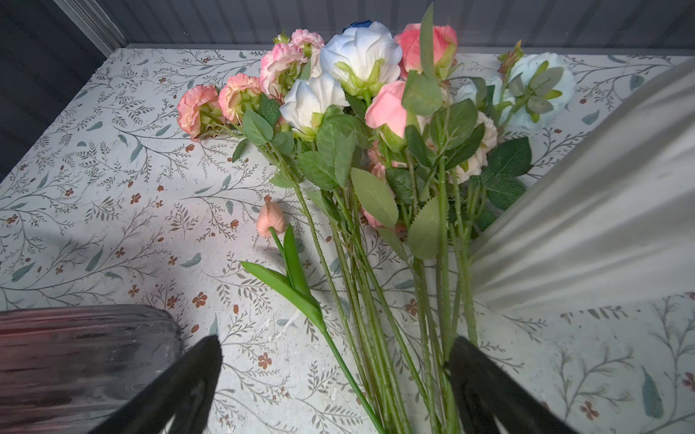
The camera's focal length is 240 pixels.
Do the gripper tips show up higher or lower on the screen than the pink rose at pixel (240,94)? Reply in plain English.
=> In the photo, the gripper tips appear lower than the pink rose at pixel (240,94).
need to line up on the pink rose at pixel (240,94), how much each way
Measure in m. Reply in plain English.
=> You'd go 0.129 m to the left and 0.072 m up.
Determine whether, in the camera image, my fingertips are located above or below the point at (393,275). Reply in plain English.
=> The fingertips appear below the point at (393,275) in the camera image.
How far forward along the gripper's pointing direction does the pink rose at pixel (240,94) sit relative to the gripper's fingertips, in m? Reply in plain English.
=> I'd say 0.316 m.
